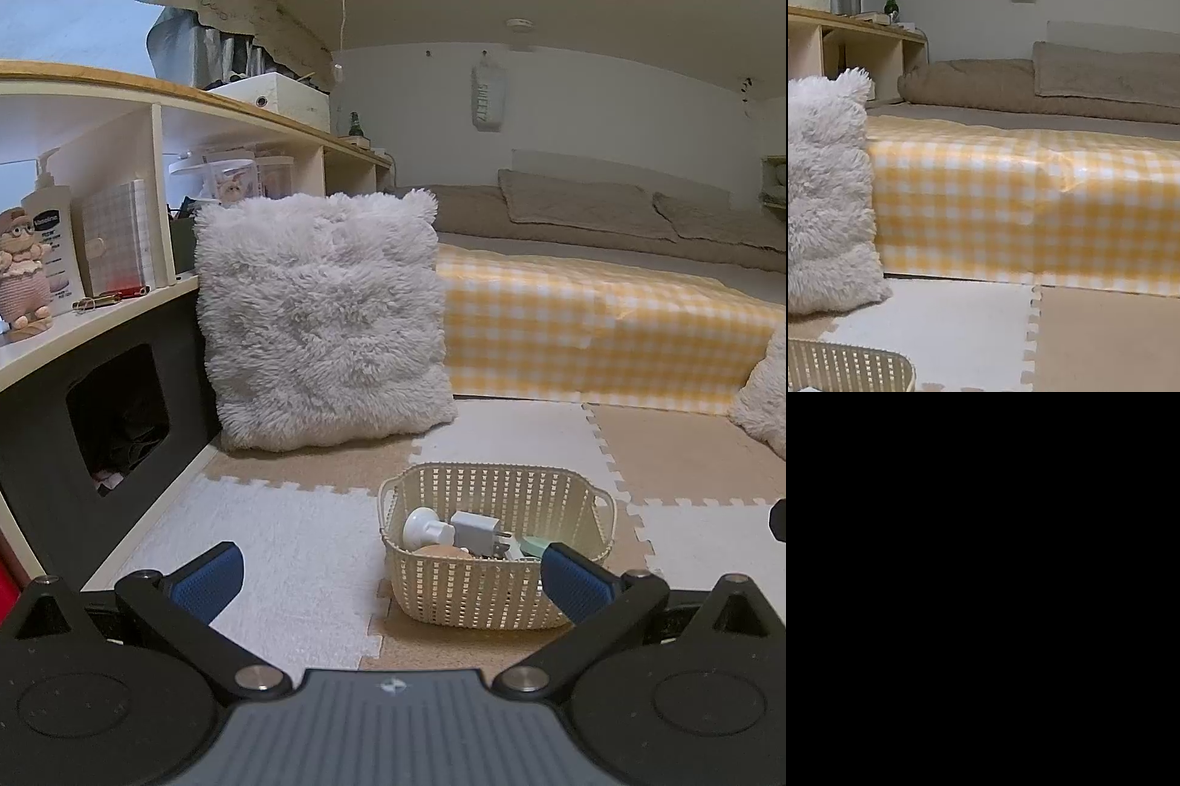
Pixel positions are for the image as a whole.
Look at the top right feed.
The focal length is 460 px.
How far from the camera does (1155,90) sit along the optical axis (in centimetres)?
172.3

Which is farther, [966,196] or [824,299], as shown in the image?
[966,196]

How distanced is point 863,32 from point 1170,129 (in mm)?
1143

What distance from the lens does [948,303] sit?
2.294ft

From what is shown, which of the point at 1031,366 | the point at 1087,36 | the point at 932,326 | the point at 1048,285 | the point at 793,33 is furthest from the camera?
the point at 1087,36

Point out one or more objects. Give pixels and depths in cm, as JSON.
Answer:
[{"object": "yellow checked cover", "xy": [1059, 209], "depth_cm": 69.5}]

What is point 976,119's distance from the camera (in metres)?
1.675

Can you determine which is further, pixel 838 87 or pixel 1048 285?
pixel 1048 285

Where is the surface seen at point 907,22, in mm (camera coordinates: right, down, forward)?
(-327, -797, 1967)

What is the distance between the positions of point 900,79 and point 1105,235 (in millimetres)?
1359

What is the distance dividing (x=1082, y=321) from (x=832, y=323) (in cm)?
36.9

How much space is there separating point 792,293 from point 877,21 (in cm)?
121.0

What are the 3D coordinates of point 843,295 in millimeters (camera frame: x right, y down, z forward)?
(-208, 144, 646)

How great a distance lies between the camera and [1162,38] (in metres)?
1.944

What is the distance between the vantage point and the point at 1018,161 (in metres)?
0.701

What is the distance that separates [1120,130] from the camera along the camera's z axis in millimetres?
1614

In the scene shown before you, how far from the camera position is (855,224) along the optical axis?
2.176 feet

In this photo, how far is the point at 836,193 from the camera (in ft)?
2.116
